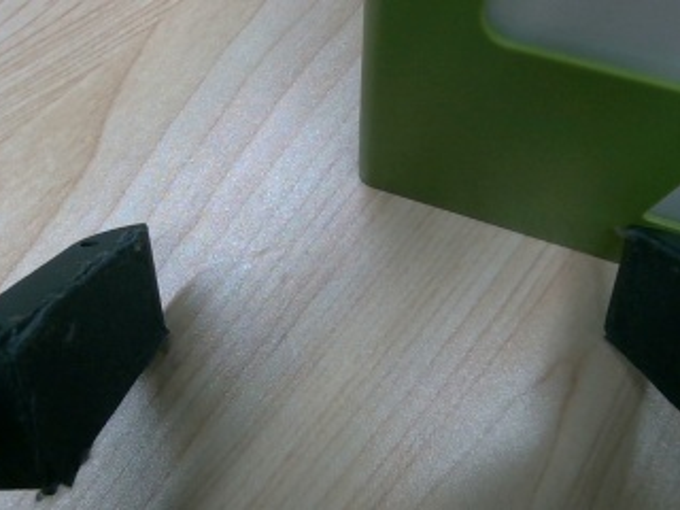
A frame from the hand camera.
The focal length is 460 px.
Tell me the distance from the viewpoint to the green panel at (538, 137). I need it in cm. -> Its depth is about 7.6 cm.
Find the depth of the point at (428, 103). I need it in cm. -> Depth: 7.8 cm.
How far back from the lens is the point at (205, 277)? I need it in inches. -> Maybe 3.9 in.
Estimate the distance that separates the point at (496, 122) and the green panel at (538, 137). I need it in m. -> Close to 0.008 m.
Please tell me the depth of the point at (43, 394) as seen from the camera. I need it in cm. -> It's 5.7 cm away.
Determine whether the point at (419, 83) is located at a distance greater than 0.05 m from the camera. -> yes
